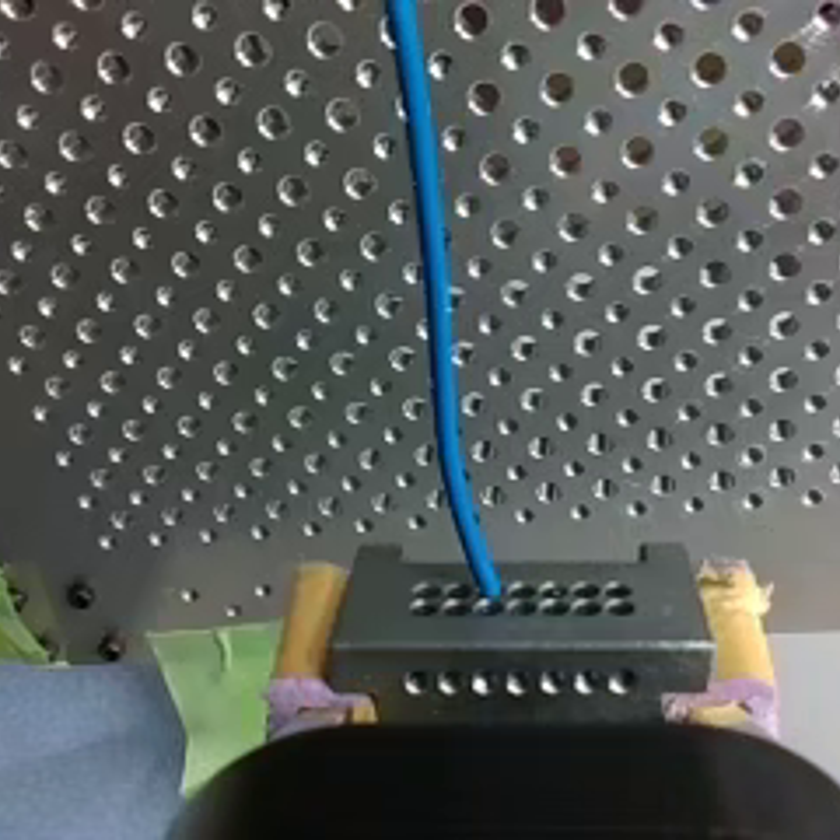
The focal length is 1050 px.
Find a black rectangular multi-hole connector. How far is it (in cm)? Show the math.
Location: (572, 652)
Endpoints: (334, 635), (708, 635)
Size in pixels = 708 - 334 = 374 px
Actual size ≈ 3.9 cm
Distance from the camera = focal length · actual size / size in pixels = 1050 · 3.9 / 374 = 10.9 cm
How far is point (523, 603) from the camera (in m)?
0.115
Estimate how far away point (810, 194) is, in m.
0.298
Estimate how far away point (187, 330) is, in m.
0.341
